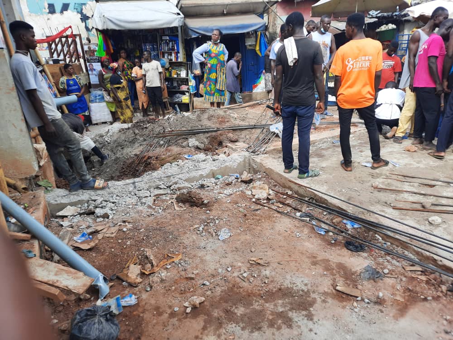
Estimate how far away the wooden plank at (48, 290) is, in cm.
224.6
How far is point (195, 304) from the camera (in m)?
2.42
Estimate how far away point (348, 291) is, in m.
2.48
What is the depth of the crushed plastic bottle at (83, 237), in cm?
336.3
